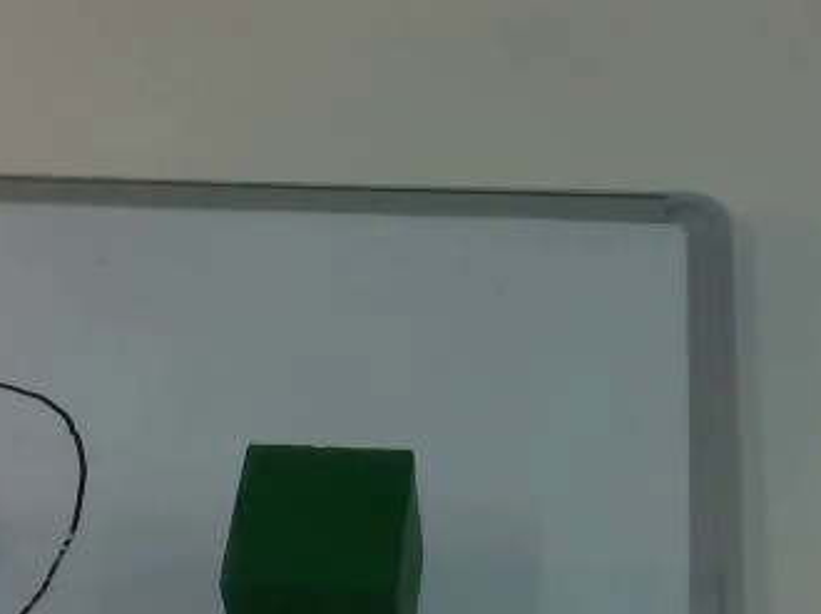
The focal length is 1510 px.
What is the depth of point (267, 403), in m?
0.509
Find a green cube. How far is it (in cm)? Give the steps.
Location: (322, 565)
Edges: (225, 554), (420, 572)
Size in pixels = sqrt((420 - 225)**2 + (572 - 554)**2) = 196 px
Real size ~ 5.5 cm
Depth = focal length * real size / size in pixels = 1510 * 5.5 / 196 = 42.4 cm
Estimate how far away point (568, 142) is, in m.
0.602
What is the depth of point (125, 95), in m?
0.631
